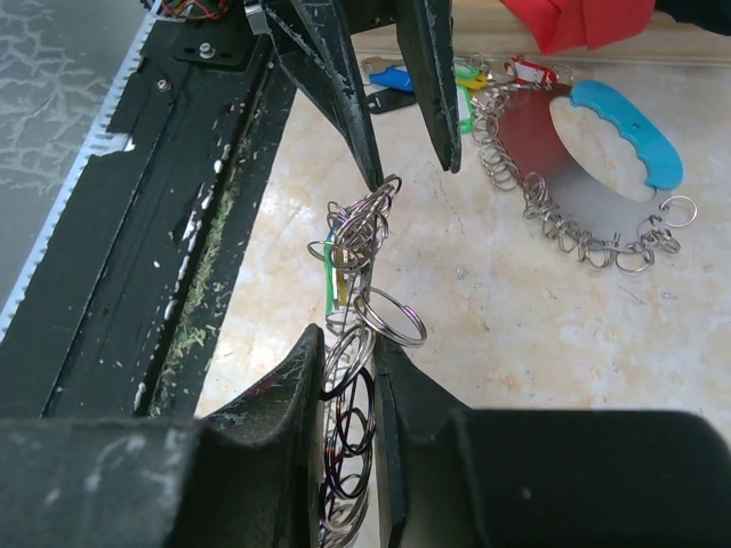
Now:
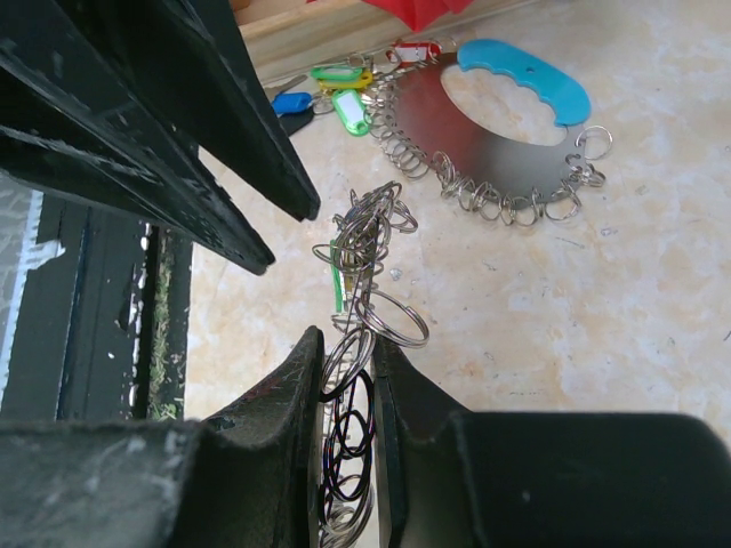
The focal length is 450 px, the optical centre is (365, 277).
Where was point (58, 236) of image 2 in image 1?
[131, 132]
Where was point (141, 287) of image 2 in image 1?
[203, 207]
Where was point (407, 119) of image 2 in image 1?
[508, 132]
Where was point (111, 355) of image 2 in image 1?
[156, 264]
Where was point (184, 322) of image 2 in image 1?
[235, 255]
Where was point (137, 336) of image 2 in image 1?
[188, 253]
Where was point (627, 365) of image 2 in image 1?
hidden
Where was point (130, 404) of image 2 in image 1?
[165, 317]
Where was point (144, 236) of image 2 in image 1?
[219, 160]
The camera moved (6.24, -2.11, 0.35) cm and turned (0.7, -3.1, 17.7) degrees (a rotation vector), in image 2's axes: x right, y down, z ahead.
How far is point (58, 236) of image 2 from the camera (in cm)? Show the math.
Match in image 1: (131, 132)
Lens distortion: small
Corrected for the turn = (131, 132) rotated by (-0.7, 3.1, -17.7) degrees = (131, 214)
Parallax in x = 131 - 58 = 73 px
Pixels from centre = 131 - 365 = -234 px
Depth = (focal length · move right - pixels from centre · move ahead) / parallax = (450 · 6.24 - (-234) · 0.35) / 73 = (2808 - (-81.9)) / 73 = 2889.9 / 73 = 39.6 cm
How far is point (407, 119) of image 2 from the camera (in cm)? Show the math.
Match in image 1: (508, 132)
Lens distortion: small
Corrected for the turn = (508, 132) rotated by (-0.7, 3.1, -17.7) degrees = (483, 95)
Parallax in x = 483 - 407 = 76 px
Pixels from centre = 483 - 365 = 118 px
Depth = (focal length · move right - pixels from centre · move ahead) / parallax = (450 · 6.24 - 118 · 0.35) / 76 = (2808 - 41.3) / 76 = 2766.7 / 76 = 36.4 cm
